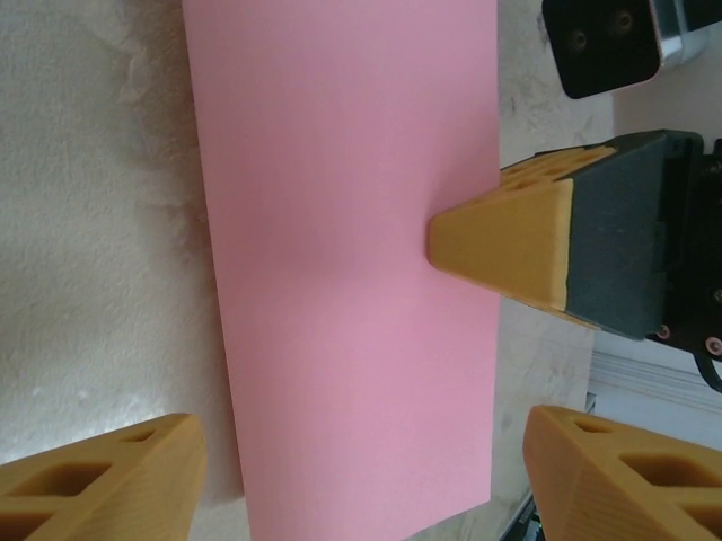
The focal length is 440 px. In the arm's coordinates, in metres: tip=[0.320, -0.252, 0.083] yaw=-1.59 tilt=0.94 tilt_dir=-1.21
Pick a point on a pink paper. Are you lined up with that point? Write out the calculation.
Pink paper: pixel (346, 112)
Spot straight below the gripper: (191, 357)
Offset right in the image ≈ 0.022 m
Offset up in the image ≈ 0.070 m
Image right, in the arm's axes = (cos(yaw), sin(yaw)) = (cos(-1.59), sin(-1.59)) = (-0.019, -1.000)
Image up, in the arm's axes = (-sin(yaw), cos(yaw)) = (1.000, -0.019)
Move = offset right · image right + offset up · image up = 0.022 · (-0.019, -1.000) + 0.070 · (1.000, -0.019) = (0.070, -0.023) m
New position = tip + move = (0.320, -0.252) + (0.070, -0.023) = (0.390, -0.275) m
Distance to move = √(0.070² + (-0.023)²) = 0.074 m
Lined up (within 0.02 m)? 0.074 ≥ 0.02, so no
